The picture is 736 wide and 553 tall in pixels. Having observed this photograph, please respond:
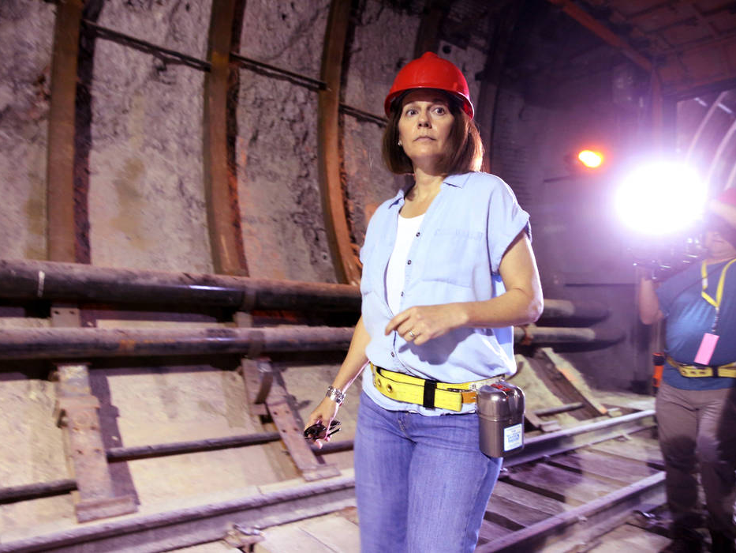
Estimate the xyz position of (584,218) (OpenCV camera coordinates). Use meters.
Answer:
(2.73, -0.73, 6.73)

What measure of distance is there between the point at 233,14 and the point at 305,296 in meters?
2.48

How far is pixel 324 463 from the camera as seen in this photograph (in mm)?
3248

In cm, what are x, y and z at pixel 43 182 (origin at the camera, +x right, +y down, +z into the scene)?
(-210, -61, 348)

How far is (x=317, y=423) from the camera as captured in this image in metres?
1.67

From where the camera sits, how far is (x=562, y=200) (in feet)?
22.7

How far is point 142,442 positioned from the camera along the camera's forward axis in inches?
114

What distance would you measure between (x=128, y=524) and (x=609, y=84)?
6.70 meters

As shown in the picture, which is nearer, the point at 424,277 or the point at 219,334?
the point at 424,277

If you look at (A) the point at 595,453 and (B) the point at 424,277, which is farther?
(A) the point at 595,453

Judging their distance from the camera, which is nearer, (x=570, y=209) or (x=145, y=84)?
(x=145, y=84)

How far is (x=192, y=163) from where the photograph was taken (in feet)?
13.9

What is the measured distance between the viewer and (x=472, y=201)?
139cm

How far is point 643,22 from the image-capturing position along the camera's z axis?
17.6ft

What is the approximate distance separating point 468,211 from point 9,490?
234 centimetres

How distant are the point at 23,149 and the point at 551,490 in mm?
4068

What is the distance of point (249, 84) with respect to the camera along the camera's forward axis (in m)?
4.65

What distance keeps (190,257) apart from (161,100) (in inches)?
49.9

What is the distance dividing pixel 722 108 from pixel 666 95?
2130mm

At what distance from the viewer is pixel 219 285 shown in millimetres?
3542

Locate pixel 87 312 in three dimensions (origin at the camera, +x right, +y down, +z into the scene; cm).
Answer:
(-171, 22, 328)

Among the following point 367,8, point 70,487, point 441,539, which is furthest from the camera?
point 367,8

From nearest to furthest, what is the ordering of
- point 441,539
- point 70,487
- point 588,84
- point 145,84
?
point 441,539
point 70,487
point 145,84
point 588,84
